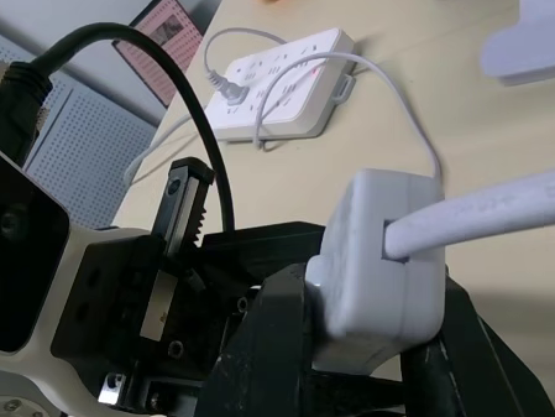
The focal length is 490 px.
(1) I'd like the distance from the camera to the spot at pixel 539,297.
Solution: about 19.8 centimeters
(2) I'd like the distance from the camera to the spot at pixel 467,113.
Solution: about 27.9 centimeters
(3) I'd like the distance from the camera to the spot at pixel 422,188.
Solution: about 7.5 centimeters
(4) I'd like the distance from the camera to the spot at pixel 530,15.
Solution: about 25.6 centimeters
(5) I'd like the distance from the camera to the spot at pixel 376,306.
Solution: about 6.8 centimeters
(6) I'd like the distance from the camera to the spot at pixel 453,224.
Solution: about 6.1 centimeters
